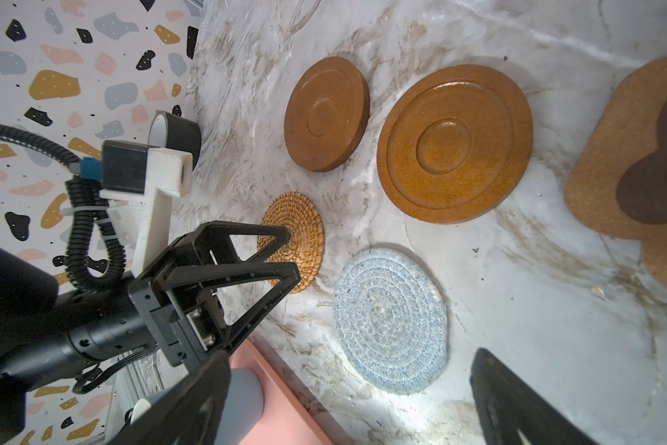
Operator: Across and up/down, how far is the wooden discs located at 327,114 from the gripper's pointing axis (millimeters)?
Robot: 21 mm to the left / 63 mm up.
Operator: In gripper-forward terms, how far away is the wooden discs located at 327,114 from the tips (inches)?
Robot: 8.4 in.
